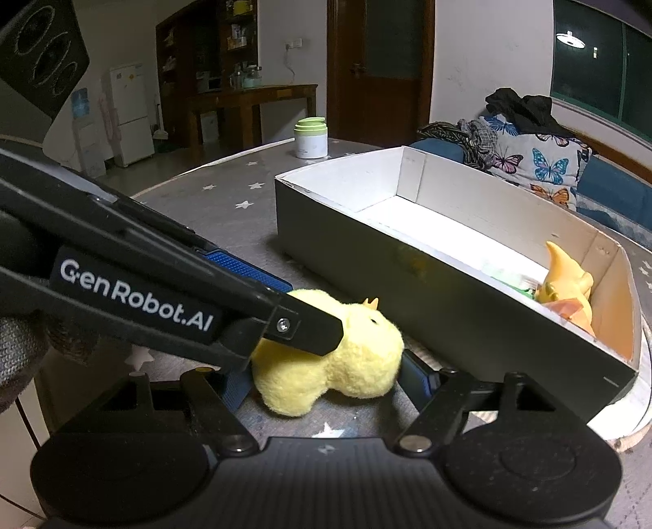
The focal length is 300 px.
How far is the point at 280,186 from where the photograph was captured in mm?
228

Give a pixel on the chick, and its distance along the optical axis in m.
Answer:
[346,366], 0.122 m

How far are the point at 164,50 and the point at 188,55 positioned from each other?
541mm

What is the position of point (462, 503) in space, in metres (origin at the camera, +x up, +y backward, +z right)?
(-0.038, -0.037, 0.023)

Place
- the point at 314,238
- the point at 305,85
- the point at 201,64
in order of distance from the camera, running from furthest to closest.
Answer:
the point at 201,64 → the point at 305,85 → the point at 314,238

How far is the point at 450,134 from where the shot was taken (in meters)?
1.287

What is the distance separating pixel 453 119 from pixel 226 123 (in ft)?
9.424

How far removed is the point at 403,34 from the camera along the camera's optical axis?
5.377 ft

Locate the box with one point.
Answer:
[448, 309]

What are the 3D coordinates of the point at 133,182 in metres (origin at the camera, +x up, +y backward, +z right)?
(1.063, -2.683, -2.079)

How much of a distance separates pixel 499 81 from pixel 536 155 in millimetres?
625

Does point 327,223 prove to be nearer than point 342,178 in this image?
Yes

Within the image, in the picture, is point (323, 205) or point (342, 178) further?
point (342, 178)

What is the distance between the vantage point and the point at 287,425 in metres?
0.149

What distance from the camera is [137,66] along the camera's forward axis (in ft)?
8.720

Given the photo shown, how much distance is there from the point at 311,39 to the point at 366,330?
8.697 feet

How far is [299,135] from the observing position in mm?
514

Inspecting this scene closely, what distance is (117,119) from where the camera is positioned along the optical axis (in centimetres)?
278.4

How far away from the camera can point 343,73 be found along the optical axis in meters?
1.990
